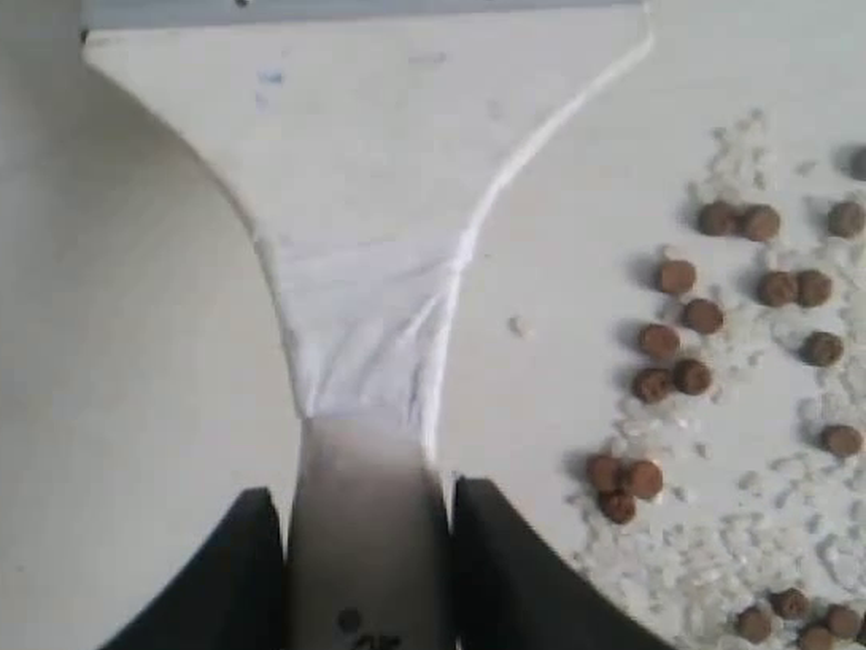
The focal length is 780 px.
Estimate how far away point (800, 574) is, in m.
0.178
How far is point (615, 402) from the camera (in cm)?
17.0
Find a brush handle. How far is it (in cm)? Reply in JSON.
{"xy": [369, 626], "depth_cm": 9.2}
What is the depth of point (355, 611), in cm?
9.3
